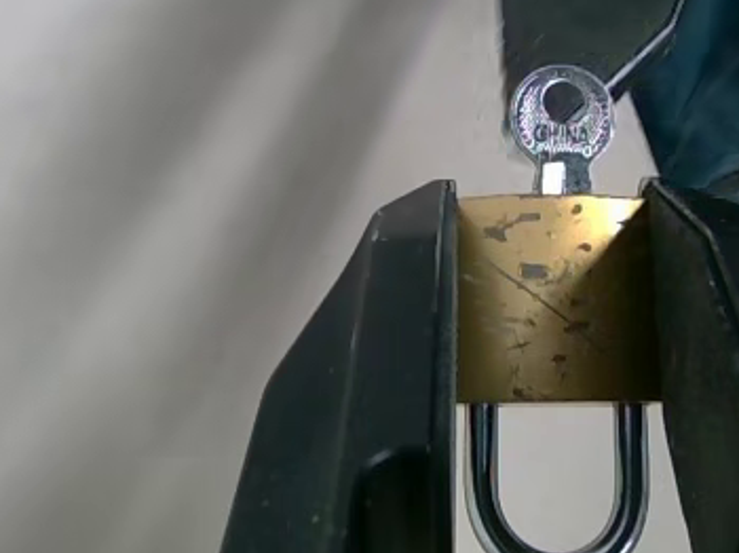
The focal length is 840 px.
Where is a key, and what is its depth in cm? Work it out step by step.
Pixel: (560, 148)
Endpoints: (512, 129), (613, 129)
Size in the image = 613 - 512 = 101 px
True size: about 1.3 cm
Depth = focal length * true size / size in the image = 840 * 1.3 / 101 = 10.8 cm
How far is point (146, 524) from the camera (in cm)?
16.0
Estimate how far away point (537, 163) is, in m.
0.107
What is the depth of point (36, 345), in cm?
16.8
